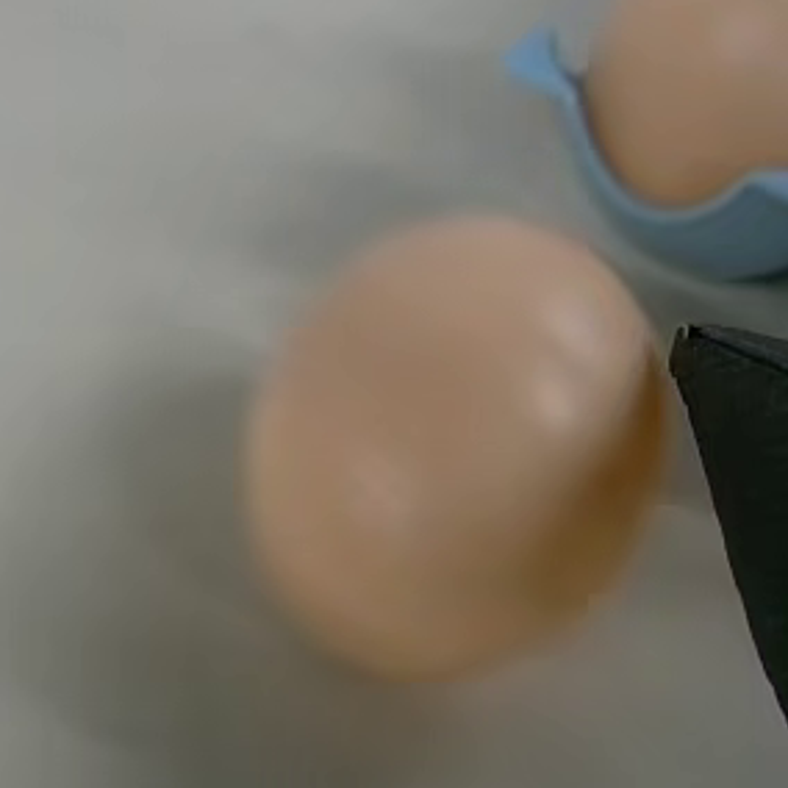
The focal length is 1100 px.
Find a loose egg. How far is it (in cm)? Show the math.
Position in the image: (459, 442)
Edges: (292, 613), (622, 283)
Size in pixels = √((622 − 292)² + (613 − 283)²) = 467 px
Physical size ≈ 4.4 cm
Distance from the camera = focal length × physical size / size in pixels = 1100 × 4.4 / 467 = 10.4 cm
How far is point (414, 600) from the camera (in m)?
0.098
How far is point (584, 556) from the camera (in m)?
0.096
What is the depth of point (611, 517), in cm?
9.6
